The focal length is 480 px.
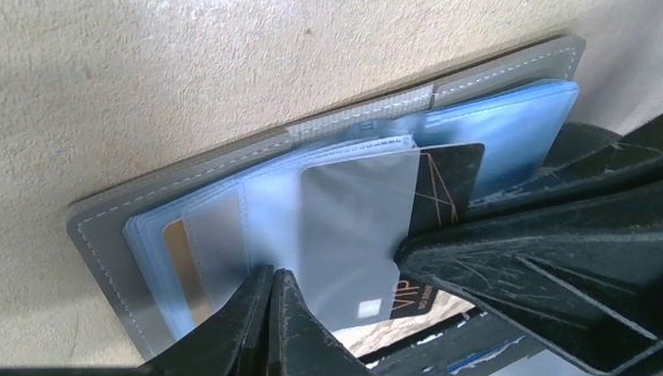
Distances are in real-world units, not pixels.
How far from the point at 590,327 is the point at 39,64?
0.590 ft

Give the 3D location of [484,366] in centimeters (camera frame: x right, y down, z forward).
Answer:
(11.4, 13.3, 36.6)

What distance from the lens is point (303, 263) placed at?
151mm

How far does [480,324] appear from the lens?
30.9 centimetres

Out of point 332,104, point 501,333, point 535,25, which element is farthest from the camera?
point 501,333

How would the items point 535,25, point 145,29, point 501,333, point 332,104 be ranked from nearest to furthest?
point 145,29
point 332,104
point 535,25
point 501,333

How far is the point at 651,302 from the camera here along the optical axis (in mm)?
155

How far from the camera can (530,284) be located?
0.161 meters

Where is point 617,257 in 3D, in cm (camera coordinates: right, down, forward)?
(8.6, 2.1, 15.1)

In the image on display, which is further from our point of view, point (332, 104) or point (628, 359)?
point (628, 359)

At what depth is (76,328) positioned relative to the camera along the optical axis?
0.435 ft

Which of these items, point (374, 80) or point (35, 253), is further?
point (374, 80)

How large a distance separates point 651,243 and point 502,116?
0.186 ft

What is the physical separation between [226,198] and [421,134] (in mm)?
58

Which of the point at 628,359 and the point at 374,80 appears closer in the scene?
the point at 374,80

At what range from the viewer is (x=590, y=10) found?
15.9 centimetres

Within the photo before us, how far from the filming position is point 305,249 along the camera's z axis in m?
0.147

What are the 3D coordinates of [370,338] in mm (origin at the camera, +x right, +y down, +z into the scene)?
(19, 76, 245)

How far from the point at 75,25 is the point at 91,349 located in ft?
0.336

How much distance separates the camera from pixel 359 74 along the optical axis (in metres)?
0.126

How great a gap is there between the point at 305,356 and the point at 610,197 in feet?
0.357

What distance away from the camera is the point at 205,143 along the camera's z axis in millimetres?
115

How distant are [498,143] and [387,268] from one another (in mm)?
55
